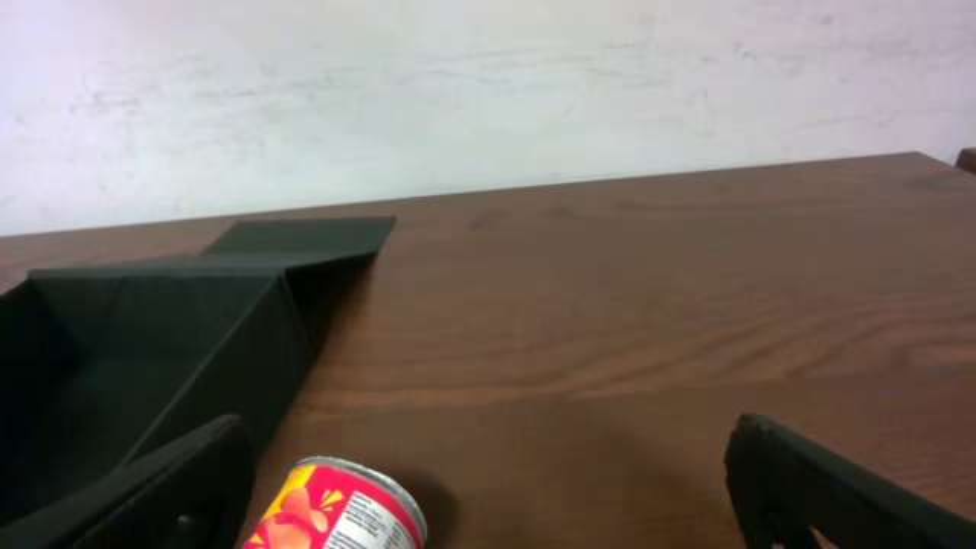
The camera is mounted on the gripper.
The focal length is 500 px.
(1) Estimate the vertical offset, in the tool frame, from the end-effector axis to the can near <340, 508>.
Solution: 0.090 m down.
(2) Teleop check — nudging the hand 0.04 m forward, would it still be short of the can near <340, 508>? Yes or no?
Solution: Yes.
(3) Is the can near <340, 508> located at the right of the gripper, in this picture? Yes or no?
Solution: No.
